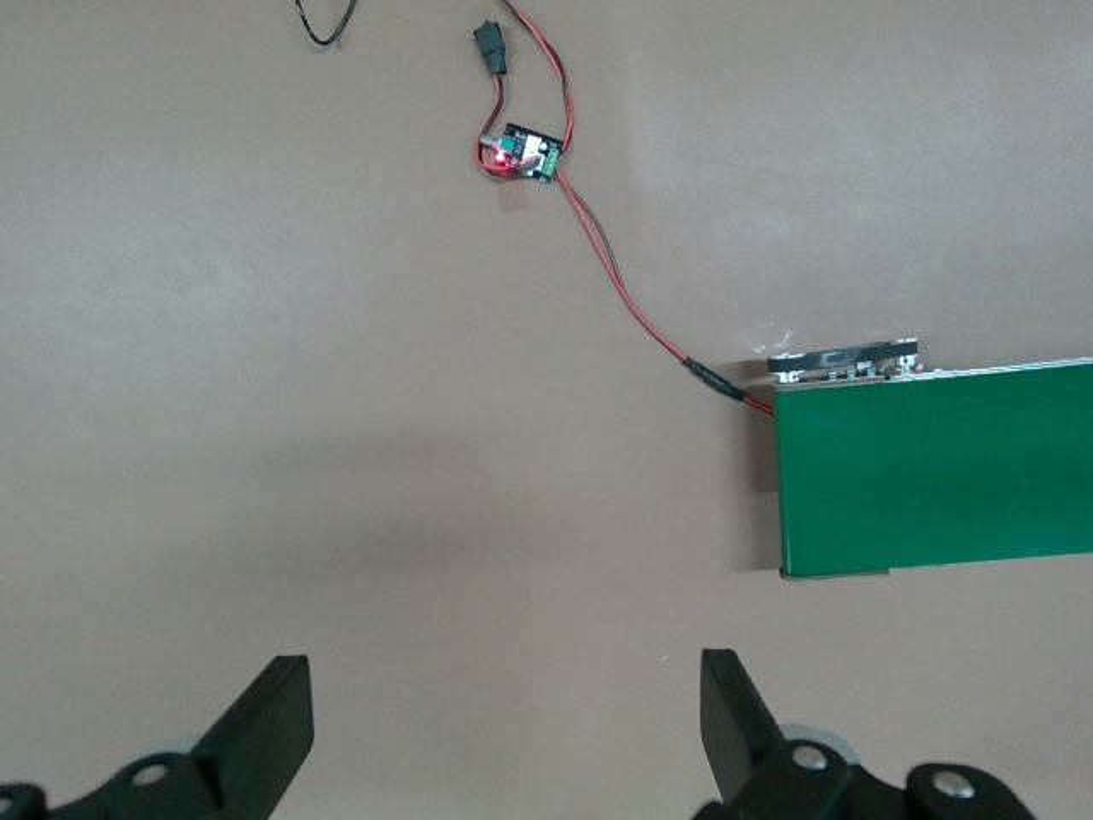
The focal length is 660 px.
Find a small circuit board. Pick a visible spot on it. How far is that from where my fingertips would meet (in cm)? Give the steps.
Where the fingertips would meet: at (510, 667), depth ≈ 16.4 cm
Small circuit board: at (533, 149), depth ≈ 53.2 cm
Forward = object depth - fingertip depth = 53.2 - 16.4 = 36.8 cm
Right of the fingertips ≈ -0.4 cm
Down from the fingertips ≈ -27.8 cm
Straight-line distance = √(forward² + right² + down²) = √(36.8² + (-0.4)² + (-27.8)²) = 46.1 cm
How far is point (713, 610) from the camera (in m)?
0.604
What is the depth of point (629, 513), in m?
0.592
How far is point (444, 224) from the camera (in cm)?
55.8
